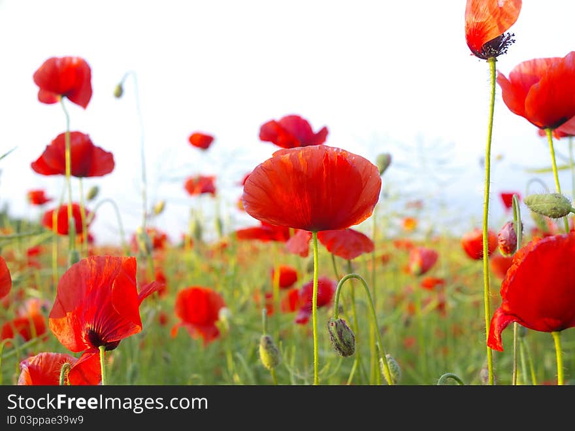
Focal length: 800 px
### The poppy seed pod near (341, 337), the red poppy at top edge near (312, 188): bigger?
the red poppy at top edge

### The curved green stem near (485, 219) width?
approximately 0.3 centimetres

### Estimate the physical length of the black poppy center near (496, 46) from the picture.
approximately 2.3 centimetres

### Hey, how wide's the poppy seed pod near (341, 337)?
approximately 1.3 centimetres

